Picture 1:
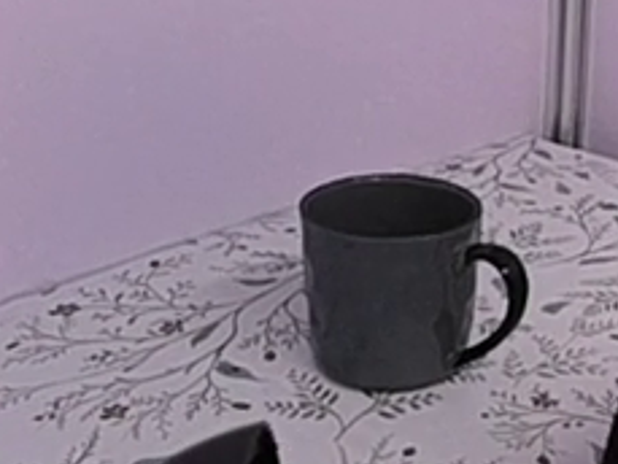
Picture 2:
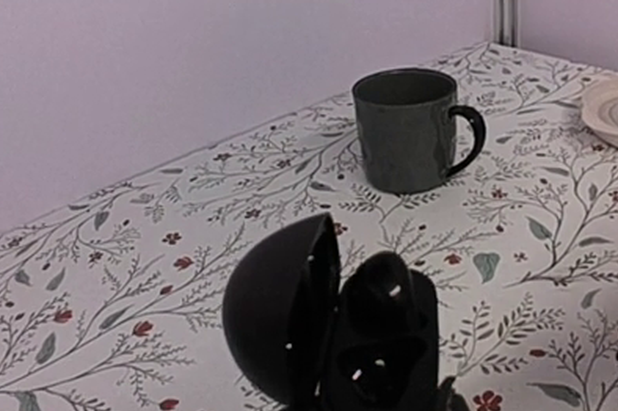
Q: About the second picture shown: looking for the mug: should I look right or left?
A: right
